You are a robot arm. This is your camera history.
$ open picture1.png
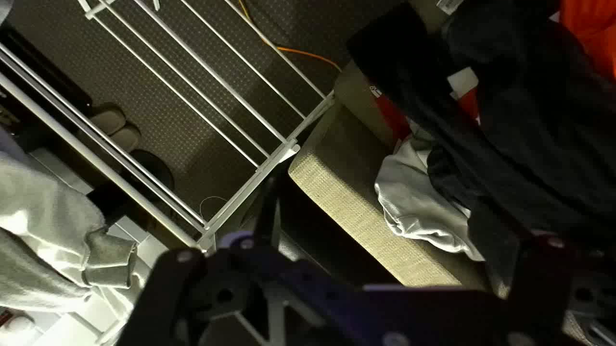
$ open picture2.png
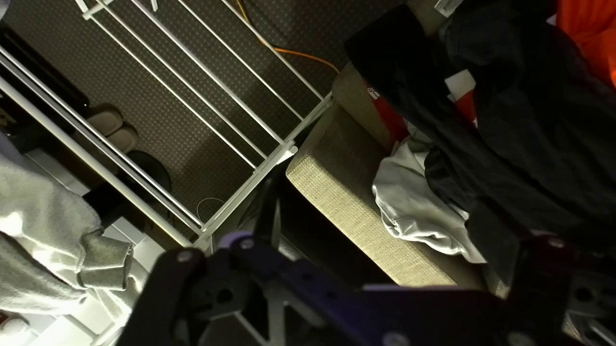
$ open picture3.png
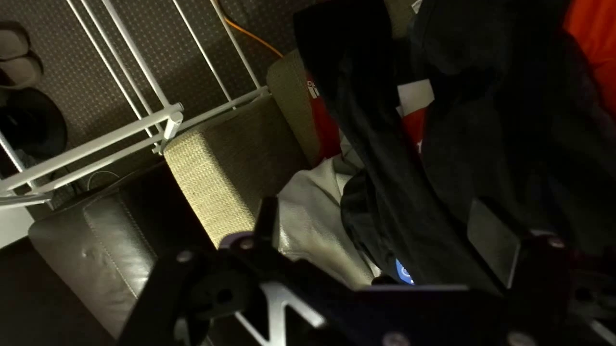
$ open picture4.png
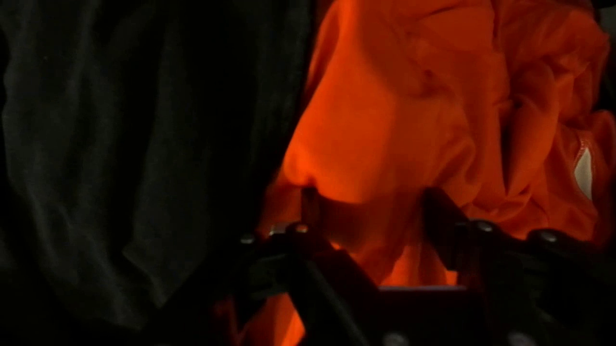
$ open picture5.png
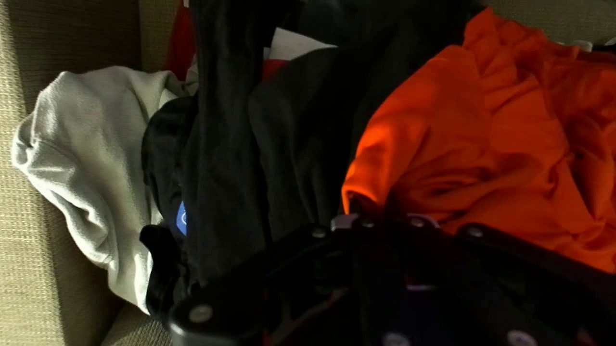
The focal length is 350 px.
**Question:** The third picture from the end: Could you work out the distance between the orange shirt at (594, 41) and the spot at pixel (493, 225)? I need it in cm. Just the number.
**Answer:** 33

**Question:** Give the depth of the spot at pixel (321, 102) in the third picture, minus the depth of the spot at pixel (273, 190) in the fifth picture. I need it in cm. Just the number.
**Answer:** 36

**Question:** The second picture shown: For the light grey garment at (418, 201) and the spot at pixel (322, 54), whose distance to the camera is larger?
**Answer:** spot at pixel (322, 54)

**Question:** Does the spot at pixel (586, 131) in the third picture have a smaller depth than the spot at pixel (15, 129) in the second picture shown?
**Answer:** Yes.

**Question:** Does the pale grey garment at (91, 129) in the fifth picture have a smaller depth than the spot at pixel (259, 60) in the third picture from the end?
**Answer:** Yes.

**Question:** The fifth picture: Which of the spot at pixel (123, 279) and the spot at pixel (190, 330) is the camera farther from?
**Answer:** spot at pixel (123, 279)

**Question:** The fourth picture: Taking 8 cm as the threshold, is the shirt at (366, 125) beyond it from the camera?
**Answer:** Yes.

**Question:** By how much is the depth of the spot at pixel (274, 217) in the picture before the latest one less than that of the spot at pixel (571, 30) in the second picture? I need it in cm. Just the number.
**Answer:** 33

